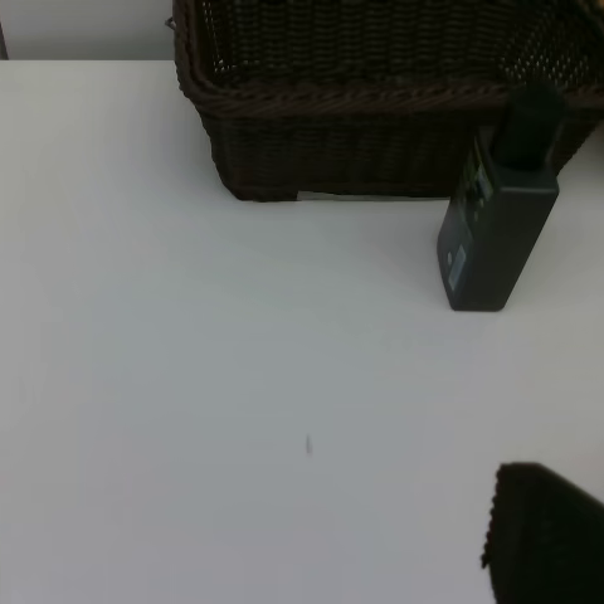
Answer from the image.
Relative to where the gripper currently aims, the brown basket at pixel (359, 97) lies 8.2 cm right and 1.2 cm up.
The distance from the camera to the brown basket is 45.6 cm.
